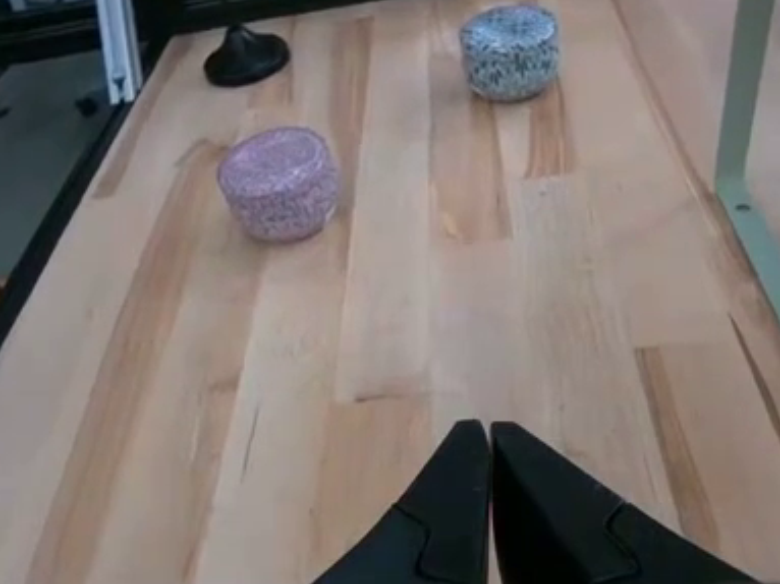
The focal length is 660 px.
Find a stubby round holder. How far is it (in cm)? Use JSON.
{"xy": [510, 33], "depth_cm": 40.4}
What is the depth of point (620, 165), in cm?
36.7
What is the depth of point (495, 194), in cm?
36.8
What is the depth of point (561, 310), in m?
0.304
